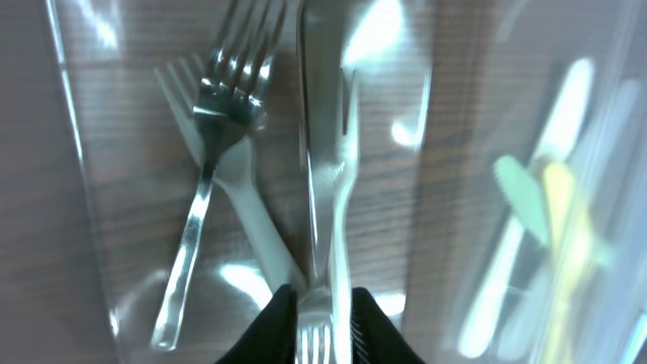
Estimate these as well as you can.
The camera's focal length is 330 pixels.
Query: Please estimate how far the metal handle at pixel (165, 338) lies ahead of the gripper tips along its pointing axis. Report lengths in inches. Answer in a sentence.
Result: The gripper's remaining advance to be level with the metal handle at pixel (165, 338) is 2 in.
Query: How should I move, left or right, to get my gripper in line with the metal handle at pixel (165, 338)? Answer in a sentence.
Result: The lateral correction needed for the metal handle at pixel (165, 338) is to the left.
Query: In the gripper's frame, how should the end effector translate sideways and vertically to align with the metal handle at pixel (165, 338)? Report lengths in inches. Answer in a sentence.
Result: To center the metal handle at pixel (165, 338) on the tool axis, the gripper moves 4 in to the left and 3 in down.
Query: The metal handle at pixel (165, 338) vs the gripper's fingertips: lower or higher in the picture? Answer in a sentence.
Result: In the picture, the metal handle at pixel (165, 338) appears lower than the gripper's fingertips.
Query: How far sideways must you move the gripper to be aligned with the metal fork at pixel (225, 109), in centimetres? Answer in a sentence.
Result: The arm's lateral step to align the jaws with the metal fork at pixel (225, 109) is 4 cm to the left.
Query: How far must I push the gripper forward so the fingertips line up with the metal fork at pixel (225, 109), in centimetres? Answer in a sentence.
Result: Looking down the gripper's axis, the fingertips are behind the metal fork at pixel (225, 109) by 8 cm.
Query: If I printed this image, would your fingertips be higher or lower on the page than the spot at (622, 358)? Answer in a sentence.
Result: In the image, the fingertips appear higher than the spot at (622, 358).
